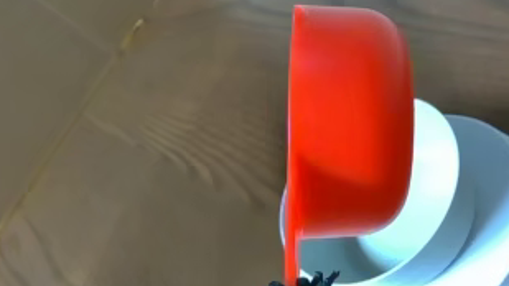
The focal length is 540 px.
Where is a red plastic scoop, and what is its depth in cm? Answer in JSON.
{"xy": [348, 66], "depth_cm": 10.3}
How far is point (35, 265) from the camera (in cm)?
76.3
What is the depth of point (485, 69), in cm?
40.1
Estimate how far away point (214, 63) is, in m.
0.715
